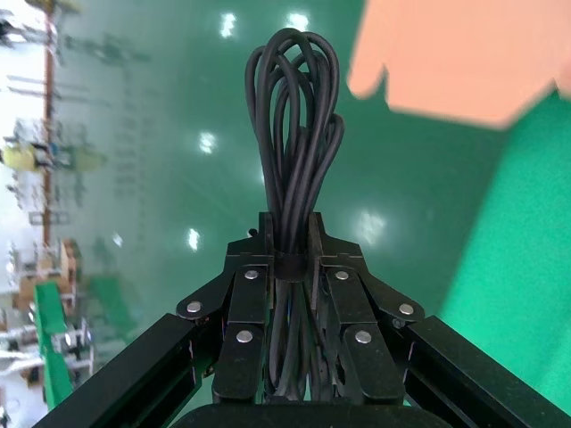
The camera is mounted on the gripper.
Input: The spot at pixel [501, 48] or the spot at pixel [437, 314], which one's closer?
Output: The spot at pixel [501, 48].
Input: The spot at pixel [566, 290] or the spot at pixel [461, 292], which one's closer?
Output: The spot at pixel [566, 290].
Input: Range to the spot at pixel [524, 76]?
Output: 0.377 metres.
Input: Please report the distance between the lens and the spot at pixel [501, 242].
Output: 0.417 metres.
